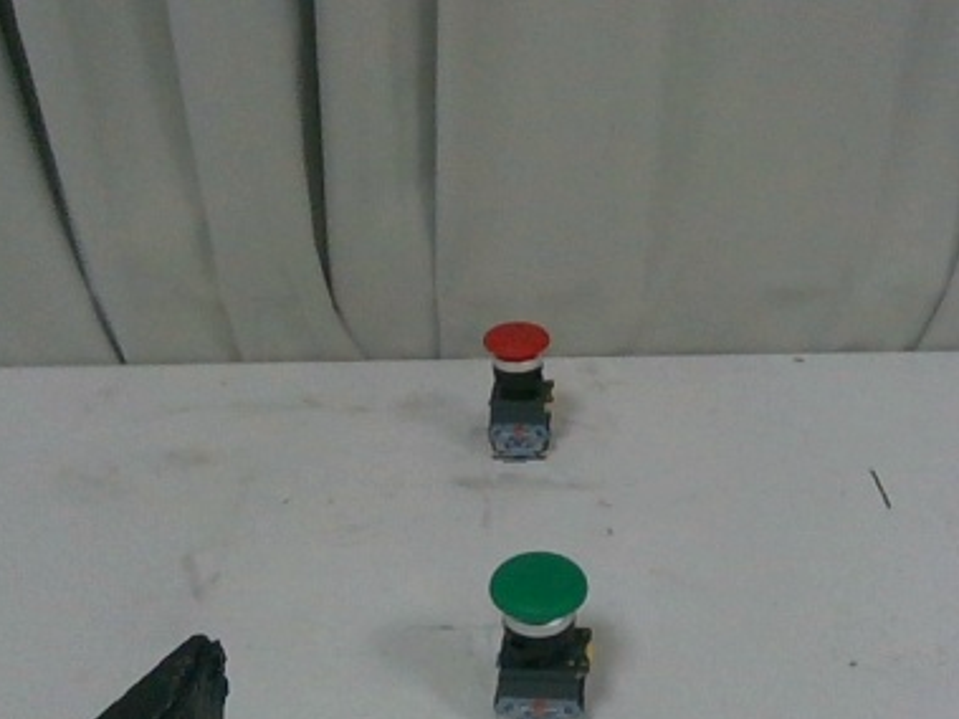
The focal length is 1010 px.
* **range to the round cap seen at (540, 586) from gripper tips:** 0.299 m.
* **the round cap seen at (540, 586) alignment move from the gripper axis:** Right 0.001 m and down 0.186 m.
